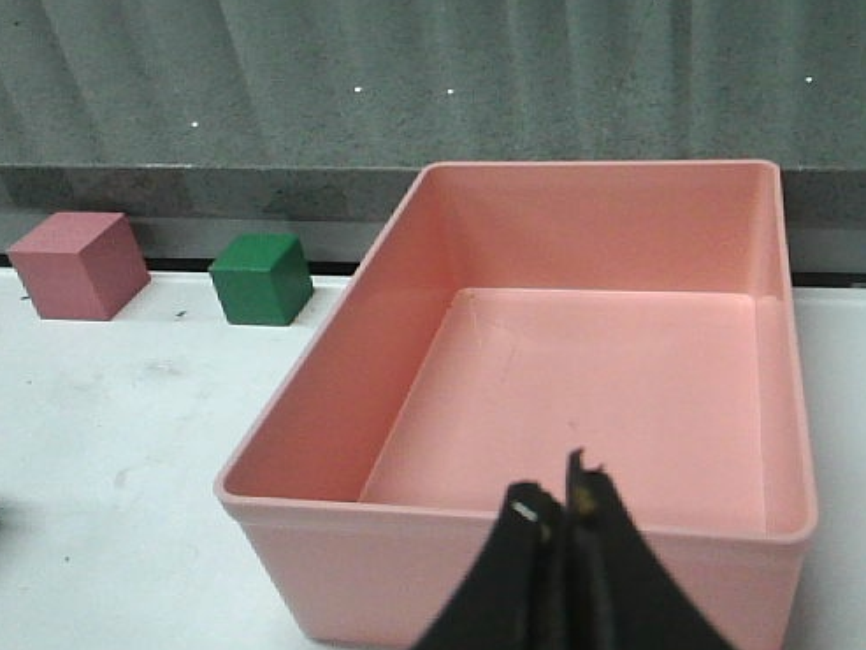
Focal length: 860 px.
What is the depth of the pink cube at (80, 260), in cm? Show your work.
Real size: about 9.2 cm
Edge pixels: (56, 215), (110, 317)
Size in pixels = sqrt((110 - 56)^2 + (317 - 215)^2) = 115 px
Distance from the camera = focal length * real size / size in pixels = 860 * 9.2 / 115 = 68.8 cm
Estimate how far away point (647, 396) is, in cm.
53.2
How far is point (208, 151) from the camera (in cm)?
67.2
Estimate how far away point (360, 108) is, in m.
0.727
